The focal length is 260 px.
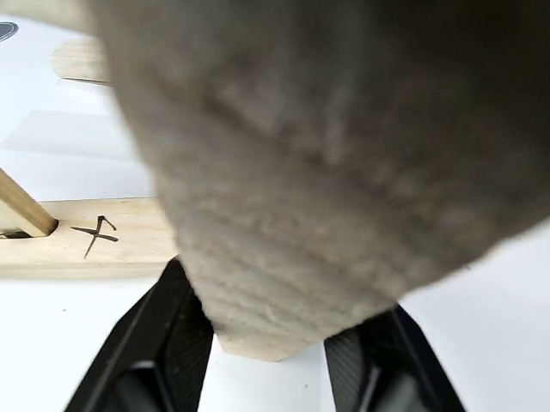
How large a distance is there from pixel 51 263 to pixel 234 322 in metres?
0.123

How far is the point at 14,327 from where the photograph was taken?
131mm

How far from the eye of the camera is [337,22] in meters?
0.024

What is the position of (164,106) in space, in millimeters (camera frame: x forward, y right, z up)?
(31, -13, 14)

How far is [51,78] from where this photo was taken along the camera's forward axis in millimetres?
249

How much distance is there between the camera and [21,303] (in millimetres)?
137

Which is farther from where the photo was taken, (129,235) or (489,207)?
(129,235)

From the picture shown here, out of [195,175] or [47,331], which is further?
[47,331]

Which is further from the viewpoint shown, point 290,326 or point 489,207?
point 290,326

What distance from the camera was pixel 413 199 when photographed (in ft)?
0.114

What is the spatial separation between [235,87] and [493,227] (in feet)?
0.131

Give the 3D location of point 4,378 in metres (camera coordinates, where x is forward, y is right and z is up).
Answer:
(0.119, -0.129, -0.074)

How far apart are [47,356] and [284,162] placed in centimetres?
16.2

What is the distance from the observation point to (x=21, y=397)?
0.380 ft

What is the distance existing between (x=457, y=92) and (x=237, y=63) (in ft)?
0.077

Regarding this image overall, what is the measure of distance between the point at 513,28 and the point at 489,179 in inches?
0.64

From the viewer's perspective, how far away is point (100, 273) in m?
0.141

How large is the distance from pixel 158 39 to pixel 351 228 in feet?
0.107

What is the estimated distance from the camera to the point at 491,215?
0.035 meters

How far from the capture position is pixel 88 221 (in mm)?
145

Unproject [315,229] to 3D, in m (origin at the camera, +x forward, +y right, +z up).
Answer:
(0.040, 0.006, -0.001)

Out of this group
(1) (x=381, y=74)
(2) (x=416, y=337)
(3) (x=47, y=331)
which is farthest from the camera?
(3) (x=47, y=331)

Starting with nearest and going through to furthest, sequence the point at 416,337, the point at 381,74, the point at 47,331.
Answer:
the point at 381,74, the point at 416,337, the point at 47,331
